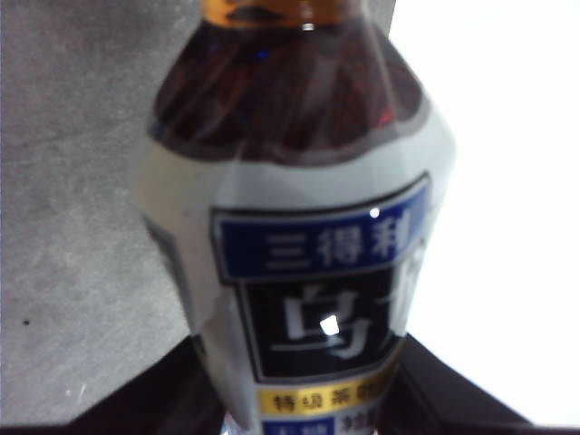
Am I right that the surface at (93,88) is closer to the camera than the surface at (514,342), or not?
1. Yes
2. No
1
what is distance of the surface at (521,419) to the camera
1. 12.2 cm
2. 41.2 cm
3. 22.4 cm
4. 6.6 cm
4
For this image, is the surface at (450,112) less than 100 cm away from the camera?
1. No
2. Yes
2
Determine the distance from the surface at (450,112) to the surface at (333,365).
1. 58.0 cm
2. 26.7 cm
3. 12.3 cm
1
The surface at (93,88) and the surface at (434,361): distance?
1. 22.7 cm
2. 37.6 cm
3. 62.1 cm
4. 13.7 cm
1
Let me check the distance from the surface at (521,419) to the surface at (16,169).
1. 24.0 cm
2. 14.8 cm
1
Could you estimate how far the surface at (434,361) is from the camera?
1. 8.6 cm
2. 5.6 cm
1
